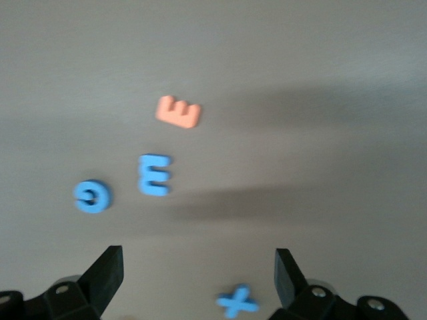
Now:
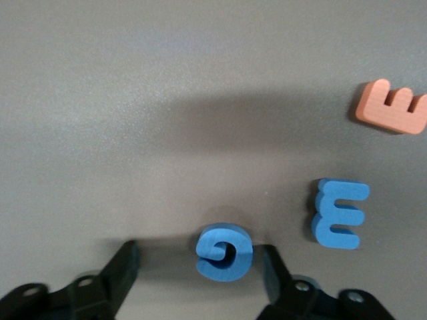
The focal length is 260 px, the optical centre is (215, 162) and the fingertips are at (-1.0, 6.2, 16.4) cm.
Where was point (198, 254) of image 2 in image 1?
[74, 197]
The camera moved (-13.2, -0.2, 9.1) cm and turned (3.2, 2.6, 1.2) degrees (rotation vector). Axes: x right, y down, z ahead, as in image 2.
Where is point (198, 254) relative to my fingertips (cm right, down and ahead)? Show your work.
Same point in image 1: (74, 197)
Lens distortion: small
With the camera's turn undone = (74, 197) rotated by (-3.2, -2.6, -1.2) degrees = (58, 216)
Disparity in x = 58 - 198 = -140 px
Pixels from centre = 58 - 215 = -157 px
Depth = (focal length * move right - pixels from centre * move ahead) / disparity = (260 * (-13.2) - (-157) * 9.1) / (-140) = (-3432 - (-1428.7)) / (-140) = -2003.3 / (-140) = 14.3 cm
Right of the camera = (x - centre x) * depth / focal length = (198 - 215) * 14.3 / 260 = -0.9 cm
Down from the camera = (y - centre y) * depth / focal length = (254 - 162) * 14.3 / 260 = 5.1 cm
From the fingertips = (right, down, depth) - fingertips = (-0.9, 5.1, 14.3) - (-1.0, 6.2, 16.4) = (0.1, -1.1, -2.1) cm
Between the fingers? maybe
